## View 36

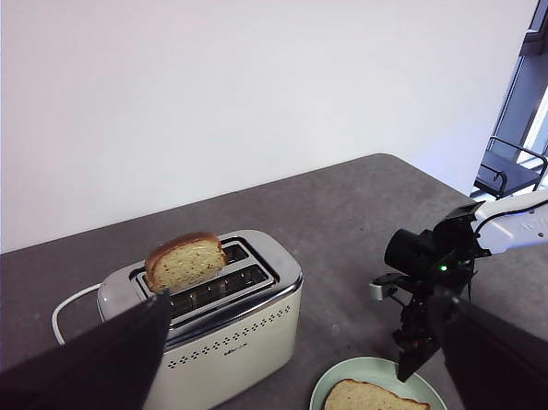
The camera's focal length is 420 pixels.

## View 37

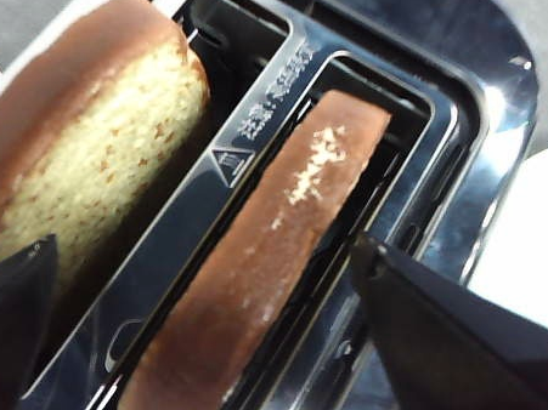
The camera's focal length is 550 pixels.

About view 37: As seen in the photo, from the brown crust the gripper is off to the right.
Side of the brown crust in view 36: left.
